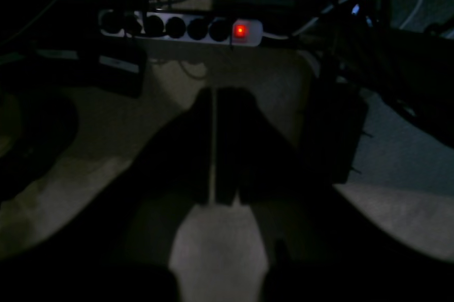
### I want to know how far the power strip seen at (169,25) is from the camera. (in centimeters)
52.5 centimeters or so.

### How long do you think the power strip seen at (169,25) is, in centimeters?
My estimate is 31.2 centimeters.

